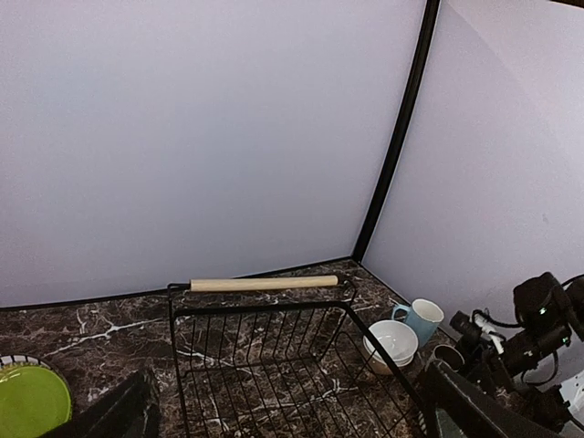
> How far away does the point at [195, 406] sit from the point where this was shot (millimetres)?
439
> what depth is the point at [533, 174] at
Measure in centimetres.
59.2
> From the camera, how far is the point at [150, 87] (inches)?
19.6
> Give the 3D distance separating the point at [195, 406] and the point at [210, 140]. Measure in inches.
19.7
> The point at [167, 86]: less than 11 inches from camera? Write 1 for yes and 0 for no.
0
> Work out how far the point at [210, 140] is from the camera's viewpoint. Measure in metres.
0.614
